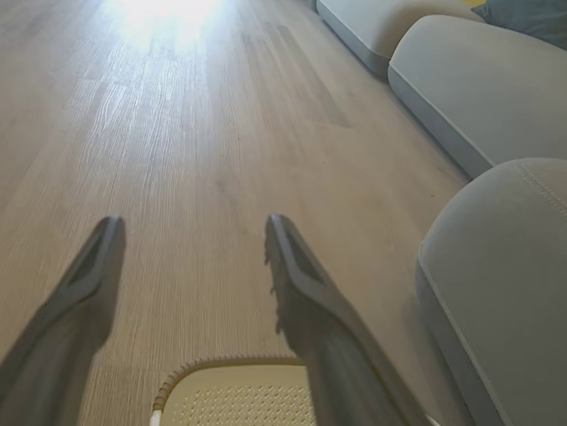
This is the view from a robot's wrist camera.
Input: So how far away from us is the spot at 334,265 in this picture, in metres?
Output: About 0.856 m from the camera.
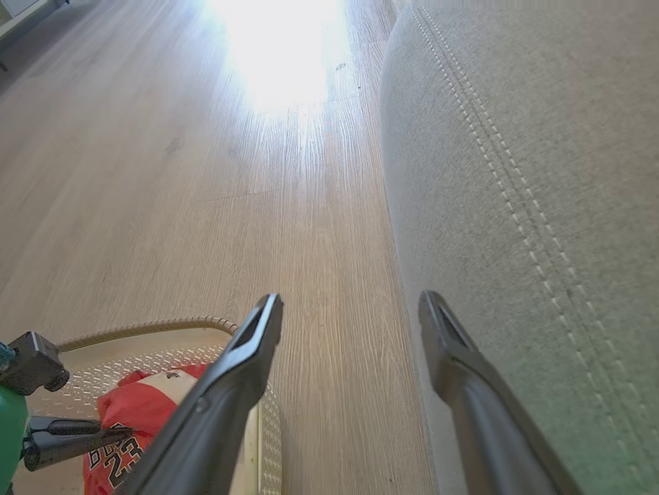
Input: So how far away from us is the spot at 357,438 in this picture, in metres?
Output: About 0.387 m from the camera.
